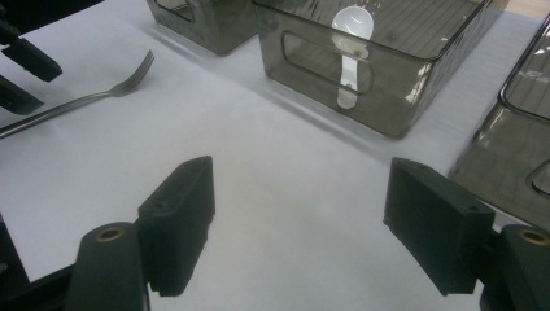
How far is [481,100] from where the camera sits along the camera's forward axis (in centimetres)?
24.4

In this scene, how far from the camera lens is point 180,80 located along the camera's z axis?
30.1cm

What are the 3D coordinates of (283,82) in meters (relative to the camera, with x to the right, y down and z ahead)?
(0.009, -0.072, 0.275)

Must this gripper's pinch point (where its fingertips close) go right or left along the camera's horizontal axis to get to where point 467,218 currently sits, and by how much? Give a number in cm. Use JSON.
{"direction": "right", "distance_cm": 3.7}

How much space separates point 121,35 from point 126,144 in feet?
0.657

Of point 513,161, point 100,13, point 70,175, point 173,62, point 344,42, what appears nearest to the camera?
point 513,161

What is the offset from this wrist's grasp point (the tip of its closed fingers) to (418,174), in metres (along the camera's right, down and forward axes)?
(0.035, -0.001, -0.027)

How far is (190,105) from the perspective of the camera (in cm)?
27.6

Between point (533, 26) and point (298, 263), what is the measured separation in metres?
0.351

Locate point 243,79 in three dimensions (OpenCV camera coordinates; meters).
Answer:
(-0.032, -0.079, 0.292)

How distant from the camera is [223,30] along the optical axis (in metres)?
0.299

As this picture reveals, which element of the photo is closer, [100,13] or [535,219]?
[535,219]

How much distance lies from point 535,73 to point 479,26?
77mm

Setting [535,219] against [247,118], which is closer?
[535,219]

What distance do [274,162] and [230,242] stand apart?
2.79 inches

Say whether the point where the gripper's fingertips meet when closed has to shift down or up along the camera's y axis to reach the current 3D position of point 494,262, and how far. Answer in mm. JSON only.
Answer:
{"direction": "down", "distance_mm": 18}

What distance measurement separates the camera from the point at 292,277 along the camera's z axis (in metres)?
0.173

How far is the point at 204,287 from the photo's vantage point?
175mm

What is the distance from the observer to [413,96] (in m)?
0.188

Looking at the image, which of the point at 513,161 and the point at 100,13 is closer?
the point at 513,161

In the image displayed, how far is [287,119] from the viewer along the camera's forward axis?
25.2 cm

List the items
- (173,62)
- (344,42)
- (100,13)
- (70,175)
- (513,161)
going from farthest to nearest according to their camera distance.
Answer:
(100,13) → (173,62) → (70,175) → (344,42) → (513,161)

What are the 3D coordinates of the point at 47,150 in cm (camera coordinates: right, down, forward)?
(-21.0, -0.5, 25.9)

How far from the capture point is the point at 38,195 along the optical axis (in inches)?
9.03

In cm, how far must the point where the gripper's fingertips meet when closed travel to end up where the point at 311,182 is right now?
10.3

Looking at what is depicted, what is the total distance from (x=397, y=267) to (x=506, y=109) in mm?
106

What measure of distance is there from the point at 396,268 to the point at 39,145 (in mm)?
319
